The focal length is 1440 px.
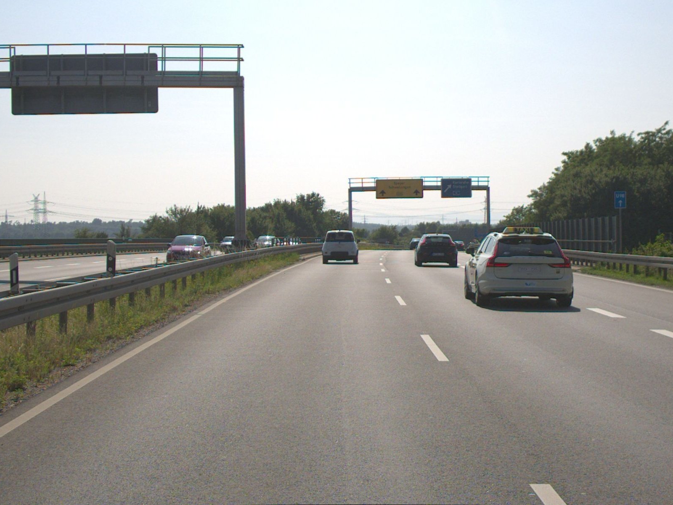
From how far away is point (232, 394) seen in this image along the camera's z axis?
43.6ft

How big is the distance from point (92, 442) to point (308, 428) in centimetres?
171

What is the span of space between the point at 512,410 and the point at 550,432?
4.50 feet

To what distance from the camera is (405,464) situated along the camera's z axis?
9.45 metres

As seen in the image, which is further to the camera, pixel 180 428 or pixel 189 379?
pixel 189 379

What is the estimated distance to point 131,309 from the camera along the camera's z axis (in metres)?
23.0

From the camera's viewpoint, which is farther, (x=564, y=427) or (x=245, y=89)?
(x=245, y=89)

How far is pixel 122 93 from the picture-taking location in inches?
2039

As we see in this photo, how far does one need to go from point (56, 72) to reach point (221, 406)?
4049 cm

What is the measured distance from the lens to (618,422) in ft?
38.3

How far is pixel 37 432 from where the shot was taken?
10.7 metres

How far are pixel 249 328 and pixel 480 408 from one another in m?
9.58

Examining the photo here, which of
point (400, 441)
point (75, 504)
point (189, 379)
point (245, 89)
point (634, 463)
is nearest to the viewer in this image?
point (75, 504)

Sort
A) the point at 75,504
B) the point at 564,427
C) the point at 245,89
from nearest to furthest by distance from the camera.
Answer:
the point at 75,504 < the point at 564,427 < the point at 245,89

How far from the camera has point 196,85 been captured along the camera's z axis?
50.9m

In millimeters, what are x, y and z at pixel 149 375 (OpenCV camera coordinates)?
(-1930, 1256, 14903)

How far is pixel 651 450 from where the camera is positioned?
1016cm

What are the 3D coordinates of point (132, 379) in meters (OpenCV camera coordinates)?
(-2.05, 1.27, 14.49)

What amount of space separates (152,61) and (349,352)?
35.5m

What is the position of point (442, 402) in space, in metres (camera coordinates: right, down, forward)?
(0.95, 1.34, 12.94)

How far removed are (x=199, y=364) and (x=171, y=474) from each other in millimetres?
7202

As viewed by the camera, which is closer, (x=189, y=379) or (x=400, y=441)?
(x=400, y=441)

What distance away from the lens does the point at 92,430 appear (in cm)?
1087
